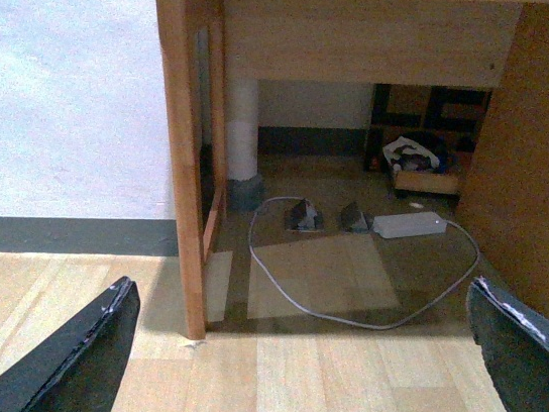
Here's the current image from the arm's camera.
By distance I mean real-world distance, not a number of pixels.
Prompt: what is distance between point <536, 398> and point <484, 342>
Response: 0.6 inches

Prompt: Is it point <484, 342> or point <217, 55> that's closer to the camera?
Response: Point <484, 342>

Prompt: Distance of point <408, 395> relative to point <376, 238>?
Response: 18.4 inches

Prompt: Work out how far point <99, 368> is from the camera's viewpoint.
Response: 3.2 inches

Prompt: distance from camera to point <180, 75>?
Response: 20.4 inches

